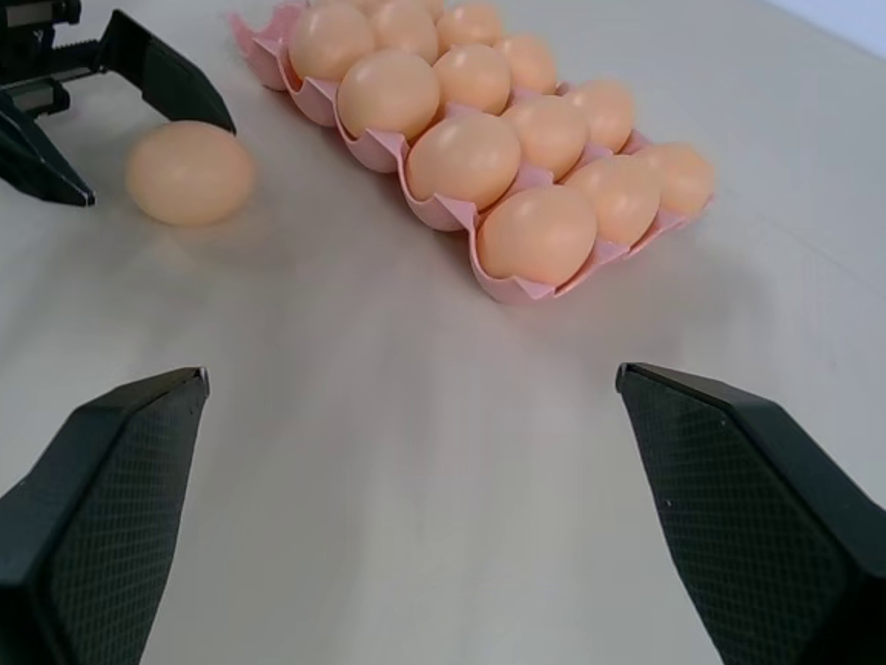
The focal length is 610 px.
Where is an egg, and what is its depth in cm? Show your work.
Position in the image: (188, 169)
Opposite edges: (126, 173), (255, 173)
Span in the image = 255 - 126 = 129 px
Real span ≈ 5.0 cm
Depth = focal length · real span / span in the image = 610 · 5.0 / 129 = 23.6 cm
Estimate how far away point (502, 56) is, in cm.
31.5
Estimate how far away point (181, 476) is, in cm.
9.0
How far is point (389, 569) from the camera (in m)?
0.172
